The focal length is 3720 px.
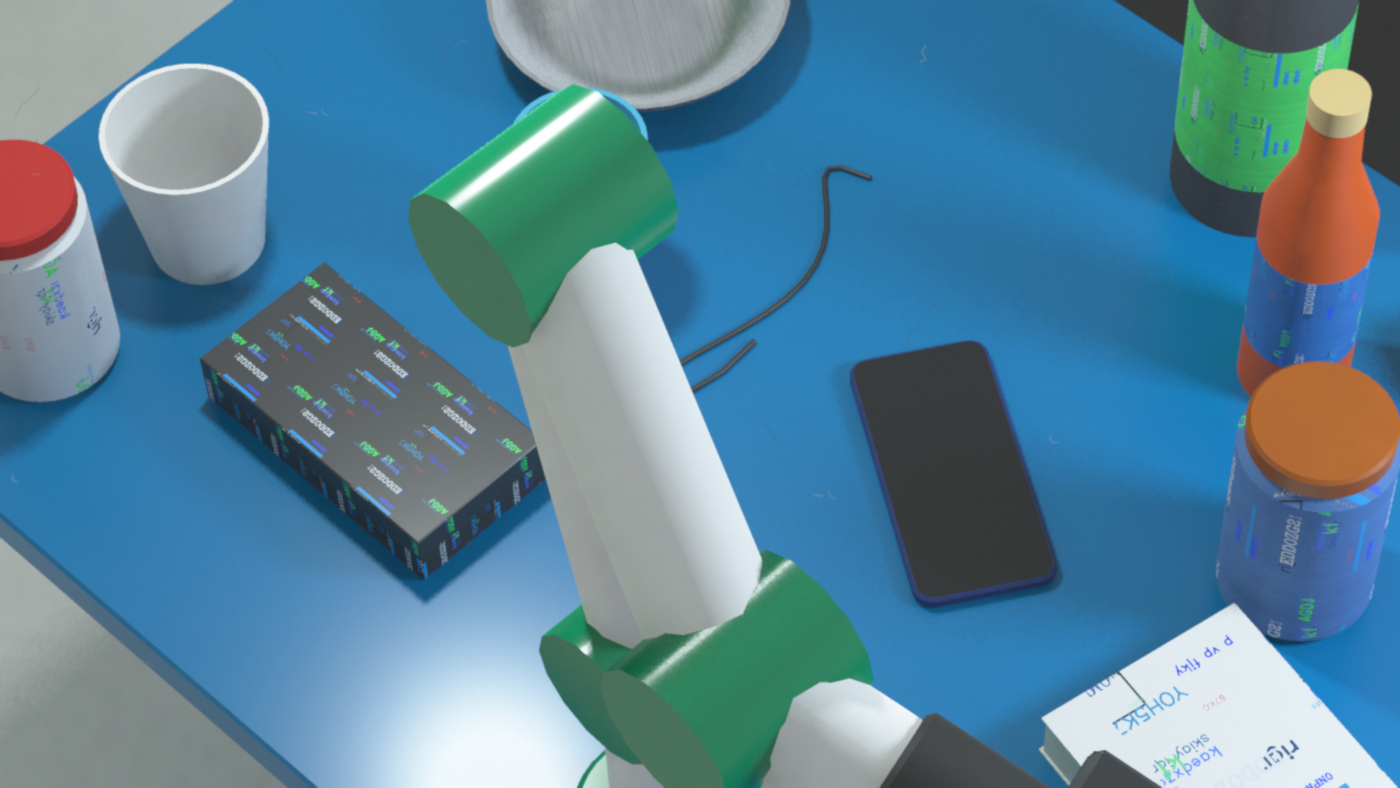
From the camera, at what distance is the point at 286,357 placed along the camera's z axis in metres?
1.992

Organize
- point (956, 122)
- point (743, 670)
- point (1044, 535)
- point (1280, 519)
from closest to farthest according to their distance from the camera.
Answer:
point (743, 670)
point (1280, 519)
point (1044, 535)
point (956, 122)

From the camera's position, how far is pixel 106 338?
6.602 ft

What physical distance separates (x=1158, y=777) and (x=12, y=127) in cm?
146.4

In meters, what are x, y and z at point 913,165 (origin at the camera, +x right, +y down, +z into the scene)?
(0.121, -0.129, 2.103)

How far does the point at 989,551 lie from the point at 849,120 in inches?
12.11

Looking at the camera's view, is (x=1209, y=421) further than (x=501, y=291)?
Yes

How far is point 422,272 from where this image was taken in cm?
206.9

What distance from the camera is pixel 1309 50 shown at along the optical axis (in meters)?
1.942

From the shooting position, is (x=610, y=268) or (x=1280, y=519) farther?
(x=1280, y=519)

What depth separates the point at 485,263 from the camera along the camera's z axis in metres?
1.476

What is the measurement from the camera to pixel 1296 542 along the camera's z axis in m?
1.835

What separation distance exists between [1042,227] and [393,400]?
38.0 cm

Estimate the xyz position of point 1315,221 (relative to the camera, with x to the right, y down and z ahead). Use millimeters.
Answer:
(309, -87, 1873)

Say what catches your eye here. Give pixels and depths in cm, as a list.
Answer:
- phone [952, 474]: 196.9 cm
- bottle [1313, 240]: 187.9 cm

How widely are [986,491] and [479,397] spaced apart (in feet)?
0.894

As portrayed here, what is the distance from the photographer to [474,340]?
6.693 ft

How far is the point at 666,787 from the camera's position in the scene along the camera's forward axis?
1.508 m
